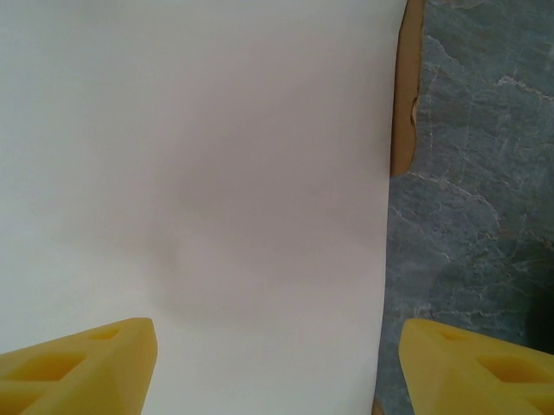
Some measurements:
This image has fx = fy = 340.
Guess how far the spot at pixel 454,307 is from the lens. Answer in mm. 160 mm
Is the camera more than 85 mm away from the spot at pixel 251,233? yes
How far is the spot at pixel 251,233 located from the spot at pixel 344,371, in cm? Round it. 8 cm
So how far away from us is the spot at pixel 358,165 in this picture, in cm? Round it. 16 cm
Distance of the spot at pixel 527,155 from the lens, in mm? 158 mm
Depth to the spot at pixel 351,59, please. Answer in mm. 158 mm
